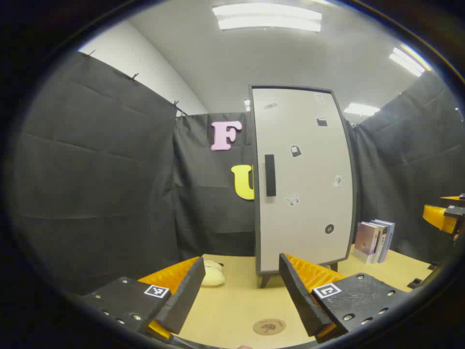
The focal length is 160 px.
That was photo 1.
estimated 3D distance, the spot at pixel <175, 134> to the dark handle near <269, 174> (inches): 48.5
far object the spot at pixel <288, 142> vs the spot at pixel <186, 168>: spot at pixel <186, 168>
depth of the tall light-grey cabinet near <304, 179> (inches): 18.5
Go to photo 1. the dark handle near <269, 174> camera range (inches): 19.1
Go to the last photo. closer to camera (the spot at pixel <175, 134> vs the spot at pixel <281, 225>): spot at pixel <281, 225>
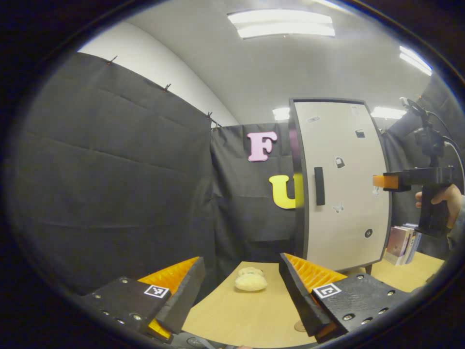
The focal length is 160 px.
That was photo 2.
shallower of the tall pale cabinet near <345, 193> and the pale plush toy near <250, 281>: tall pale cabinet
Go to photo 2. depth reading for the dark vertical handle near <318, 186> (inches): 18.6
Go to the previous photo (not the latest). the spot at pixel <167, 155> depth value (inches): 49.6
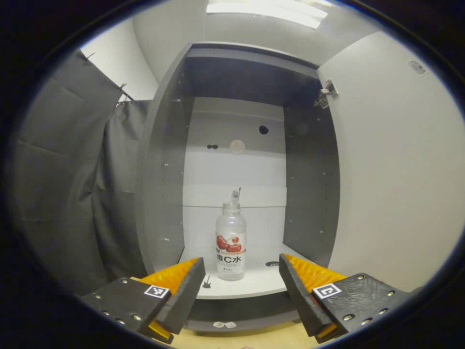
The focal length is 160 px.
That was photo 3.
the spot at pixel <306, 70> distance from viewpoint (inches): 2.7
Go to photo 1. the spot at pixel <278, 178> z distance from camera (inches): 19.2
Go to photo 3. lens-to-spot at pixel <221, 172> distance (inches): 4.3
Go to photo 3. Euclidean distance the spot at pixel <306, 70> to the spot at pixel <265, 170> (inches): 3.4
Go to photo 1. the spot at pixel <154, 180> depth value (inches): 41.9
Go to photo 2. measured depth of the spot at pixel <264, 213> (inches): 50.5
